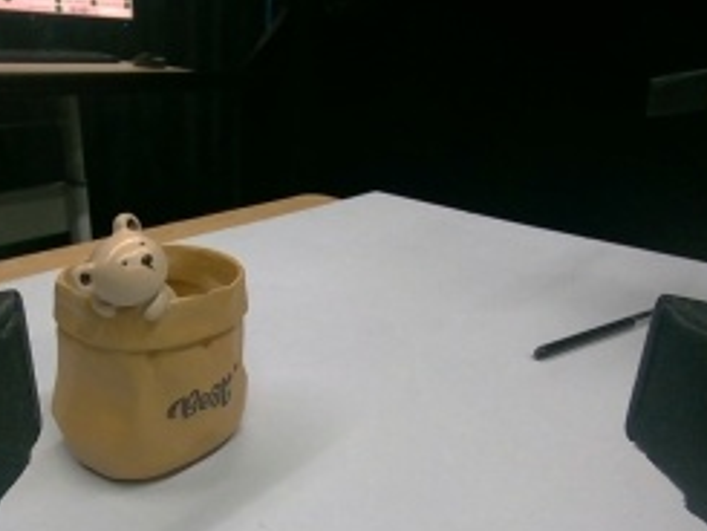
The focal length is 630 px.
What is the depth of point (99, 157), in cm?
233.4
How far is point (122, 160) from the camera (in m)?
2.43
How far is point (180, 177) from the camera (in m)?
2.68
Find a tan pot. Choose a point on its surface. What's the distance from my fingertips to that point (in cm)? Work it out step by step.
Where the fingertips would meet: at (316, 313), depth ~ 10.8 cm
Tan pot: at (151, 365), depth ~ 23.7 cm
Ahead = object depth - fingertip depth = 23.7 - 10.8 = 12.9 cm
Right of the fingertips ~ -5.7 cm
Down from the fingertips ~ 1.4 cm
Straight-line distance = sqrt(ahead**2 + right**2 + down**2) = sqrt(12.9**2 + (-5.7)**2 + 1.4**2) = 14.2 cm
